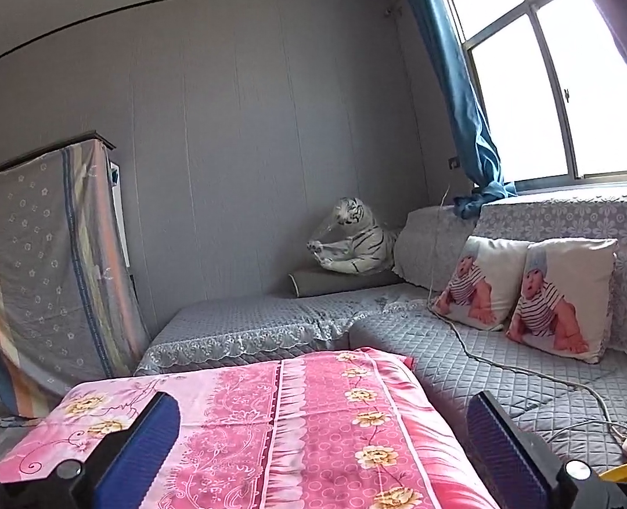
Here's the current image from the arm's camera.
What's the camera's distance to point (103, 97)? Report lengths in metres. That's 2.23 m.
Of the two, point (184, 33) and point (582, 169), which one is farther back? Point (184, 33) lies farther out.
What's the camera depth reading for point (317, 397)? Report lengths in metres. That's 0.56 m.
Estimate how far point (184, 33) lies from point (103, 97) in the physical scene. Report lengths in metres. I'd say 0.80 m.
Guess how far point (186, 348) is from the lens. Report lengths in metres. 1.47 m, roughly.
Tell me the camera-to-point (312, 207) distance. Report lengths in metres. Approximately 2.58 m.
